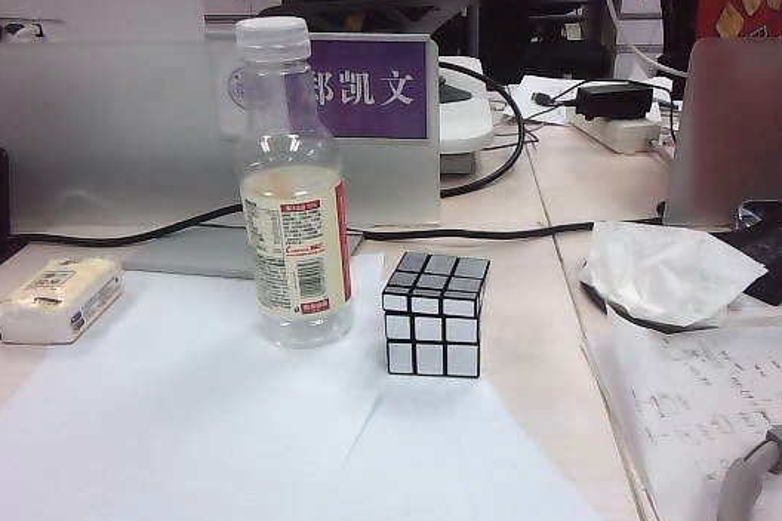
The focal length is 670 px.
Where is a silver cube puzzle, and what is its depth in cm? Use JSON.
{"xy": [433, 292], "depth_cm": 39.9}
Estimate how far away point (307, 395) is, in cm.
40.5
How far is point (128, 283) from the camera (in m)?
0.54
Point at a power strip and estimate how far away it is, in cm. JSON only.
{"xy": [621, 135], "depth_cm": 80.8}
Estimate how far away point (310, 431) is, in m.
0.38
